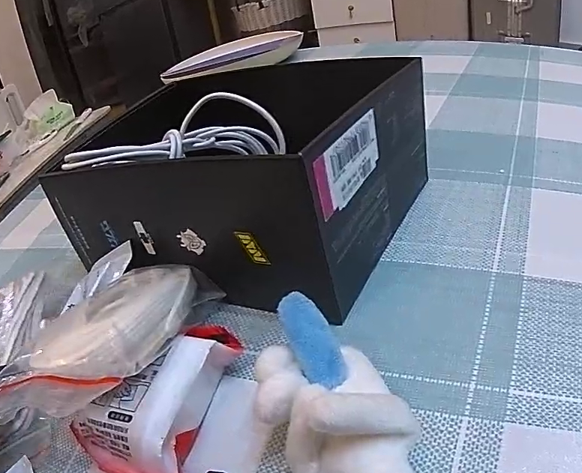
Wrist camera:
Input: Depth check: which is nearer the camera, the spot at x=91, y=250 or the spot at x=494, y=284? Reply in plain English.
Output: The spot at x=494, y=284 is closest.
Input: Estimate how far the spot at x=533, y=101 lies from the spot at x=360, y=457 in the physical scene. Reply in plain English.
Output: roughly 33.5 cm
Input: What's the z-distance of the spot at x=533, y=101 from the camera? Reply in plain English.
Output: I'd estimate 33.5 cm.
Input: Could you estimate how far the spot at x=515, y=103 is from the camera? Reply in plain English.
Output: That's 33.4 cm.
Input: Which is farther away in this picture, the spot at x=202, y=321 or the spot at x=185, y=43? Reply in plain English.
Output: The spot at x=185, y=43 is the farther one.
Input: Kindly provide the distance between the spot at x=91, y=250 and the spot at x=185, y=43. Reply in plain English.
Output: 225.2 cm or so.
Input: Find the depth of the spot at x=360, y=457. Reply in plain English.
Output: Around 11.0 cm.
